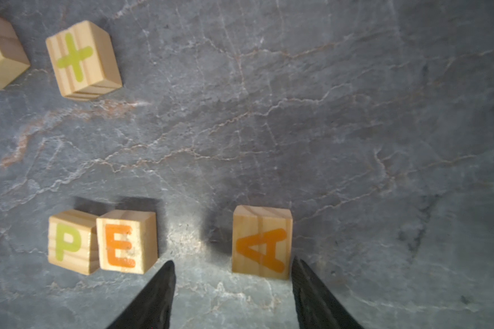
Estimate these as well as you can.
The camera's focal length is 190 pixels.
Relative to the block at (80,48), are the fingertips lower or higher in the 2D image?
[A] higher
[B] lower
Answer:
B
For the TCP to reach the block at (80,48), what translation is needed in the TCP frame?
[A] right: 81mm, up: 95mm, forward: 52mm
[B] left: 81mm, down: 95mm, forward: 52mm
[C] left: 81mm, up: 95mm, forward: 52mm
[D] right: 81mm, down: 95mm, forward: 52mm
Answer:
C
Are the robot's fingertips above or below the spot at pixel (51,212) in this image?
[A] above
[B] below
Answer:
B
